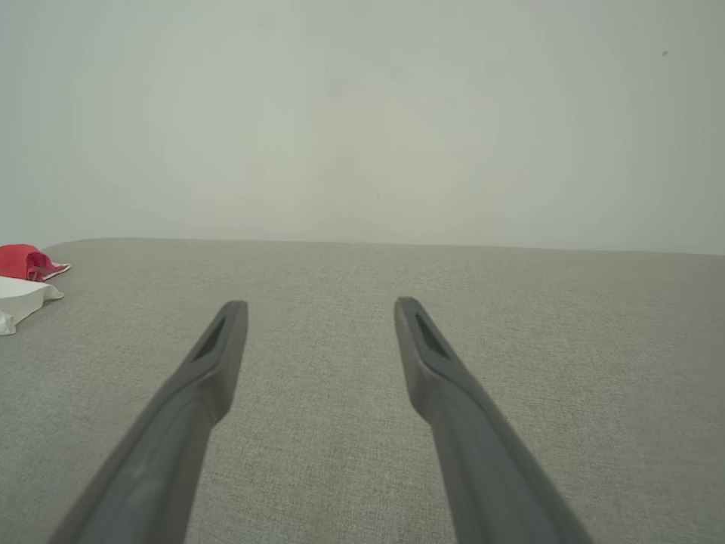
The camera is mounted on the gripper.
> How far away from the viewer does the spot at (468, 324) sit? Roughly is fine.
Approx. 31cm.
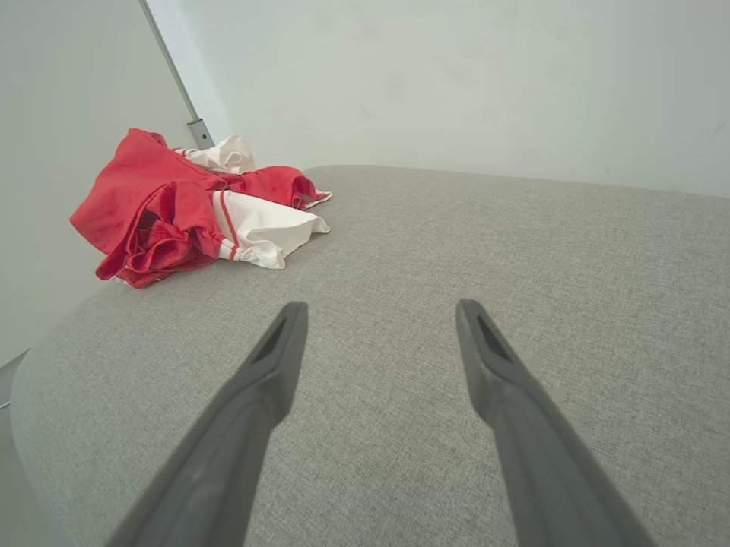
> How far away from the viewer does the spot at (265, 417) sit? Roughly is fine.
Approx. 8cm.
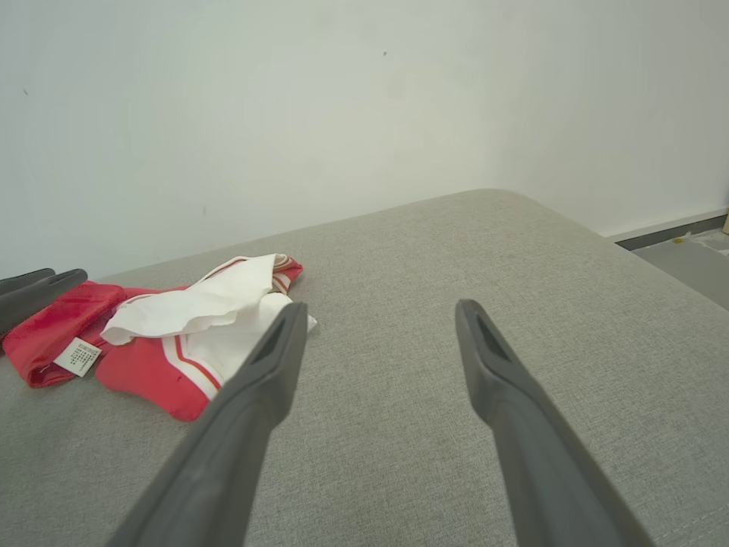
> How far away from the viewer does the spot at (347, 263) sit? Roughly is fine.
Approx. 42cm.
